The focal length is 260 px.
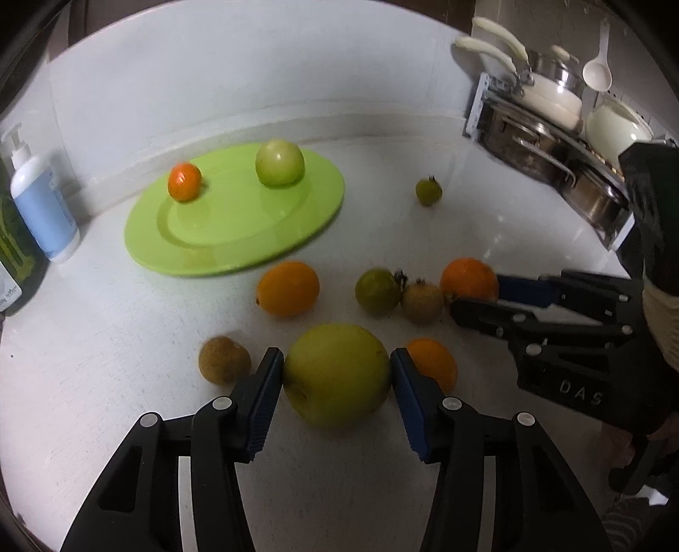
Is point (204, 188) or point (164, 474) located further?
point (204, 188)

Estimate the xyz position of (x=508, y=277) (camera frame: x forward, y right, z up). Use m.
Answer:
(0.147, 0.114, 0.007)

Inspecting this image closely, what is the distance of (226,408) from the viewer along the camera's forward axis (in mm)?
71

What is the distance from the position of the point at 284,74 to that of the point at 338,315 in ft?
1.04

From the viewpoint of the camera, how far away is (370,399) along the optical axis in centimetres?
9.1

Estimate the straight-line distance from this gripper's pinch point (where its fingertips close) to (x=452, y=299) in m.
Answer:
0.08

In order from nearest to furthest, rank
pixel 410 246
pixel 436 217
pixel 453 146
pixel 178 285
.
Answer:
pixel 178 285
pixel 410 246
pixel 436 217
pixel 453 146

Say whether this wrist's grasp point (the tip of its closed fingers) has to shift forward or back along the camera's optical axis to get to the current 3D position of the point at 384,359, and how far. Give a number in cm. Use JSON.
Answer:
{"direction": "back", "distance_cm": 2.7}

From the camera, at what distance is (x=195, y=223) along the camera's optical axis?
0.21 metres

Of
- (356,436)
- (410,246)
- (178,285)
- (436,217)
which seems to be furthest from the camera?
(436,217)

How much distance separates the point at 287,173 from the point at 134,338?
194mm

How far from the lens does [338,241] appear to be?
0.21m

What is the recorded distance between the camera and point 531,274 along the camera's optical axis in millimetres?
203

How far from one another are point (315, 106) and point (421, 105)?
0.22 m

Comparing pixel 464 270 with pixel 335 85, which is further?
pixel 335 85

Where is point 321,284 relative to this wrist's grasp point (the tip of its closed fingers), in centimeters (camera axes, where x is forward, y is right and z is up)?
(4.8, -1.0, 3.7)

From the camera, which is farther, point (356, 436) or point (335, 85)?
point (335, 85)

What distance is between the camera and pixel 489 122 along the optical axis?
388mm

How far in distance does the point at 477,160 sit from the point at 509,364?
0.38 m

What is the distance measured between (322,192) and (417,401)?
0.20 m

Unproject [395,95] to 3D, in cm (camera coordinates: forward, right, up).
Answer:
(34.5, 9.9, 32.7)

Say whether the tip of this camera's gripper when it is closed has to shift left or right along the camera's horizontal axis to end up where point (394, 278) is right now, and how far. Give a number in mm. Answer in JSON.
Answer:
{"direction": "right", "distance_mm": 36}

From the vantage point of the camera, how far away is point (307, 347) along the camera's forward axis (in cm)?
9.6

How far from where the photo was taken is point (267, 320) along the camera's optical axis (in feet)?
0.52

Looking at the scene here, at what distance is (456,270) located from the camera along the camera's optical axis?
0.15m

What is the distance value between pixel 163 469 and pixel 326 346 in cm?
7.1

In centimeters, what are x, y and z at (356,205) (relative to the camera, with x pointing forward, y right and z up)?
(24.0, 1.9, 7.9)
